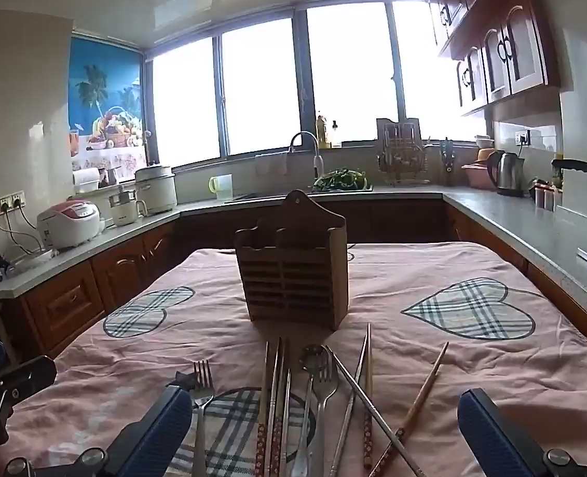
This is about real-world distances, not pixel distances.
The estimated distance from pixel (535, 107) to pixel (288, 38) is 1.8 m.
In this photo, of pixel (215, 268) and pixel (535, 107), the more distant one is pixel (535, 107).
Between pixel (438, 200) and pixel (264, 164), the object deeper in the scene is pixel (264, 164).
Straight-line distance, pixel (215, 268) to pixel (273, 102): 1.9 m.
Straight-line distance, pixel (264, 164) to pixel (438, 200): 1.2 m.
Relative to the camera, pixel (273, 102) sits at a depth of 2.3 m.
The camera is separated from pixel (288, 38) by 2.1 m.
